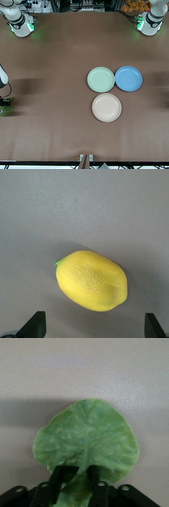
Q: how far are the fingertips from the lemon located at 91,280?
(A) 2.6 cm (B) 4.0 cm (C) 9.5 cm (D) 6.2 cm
B

